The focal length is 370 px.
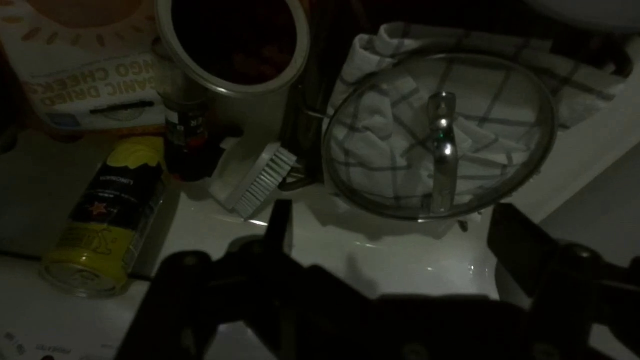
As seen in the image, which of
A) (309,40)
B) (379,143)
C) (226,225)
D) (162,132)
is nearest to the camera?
(309,40)

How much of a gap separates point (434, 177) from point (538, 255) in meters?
0.138

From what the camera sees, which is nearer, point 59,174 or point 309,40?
point 309,40

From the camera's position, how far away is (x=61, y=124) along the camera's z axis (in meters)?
0.287

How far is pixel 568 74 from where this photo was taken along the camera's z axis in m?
0.228

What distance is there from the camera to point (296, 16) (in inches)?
7.70

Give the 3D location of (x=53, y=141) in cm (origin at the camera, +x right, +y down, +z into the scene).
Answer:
(-25.6, -3.8, 35.1)

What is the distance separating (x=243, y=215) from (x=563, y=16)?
0.311m

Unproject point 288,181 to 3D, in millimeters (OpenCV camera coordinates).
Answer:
(-32, 0, 348)

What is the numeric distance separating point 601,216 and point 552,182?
0.051 metres

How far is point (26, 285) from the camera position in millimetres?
283

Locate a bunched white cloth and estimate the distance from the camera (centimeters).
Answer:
(582,97), 23.5 centimeters

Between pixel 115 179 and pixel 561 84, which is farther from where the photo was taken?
pixel 115 179

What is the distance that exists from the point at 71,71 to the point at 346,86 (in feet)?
0.609

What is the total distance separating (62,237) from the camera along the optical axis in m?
0.265

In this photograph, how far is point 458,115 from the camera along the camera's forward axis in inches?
9.97

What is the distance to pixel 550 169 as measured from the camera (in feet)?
1.098

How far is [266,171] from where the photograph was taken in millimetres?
324
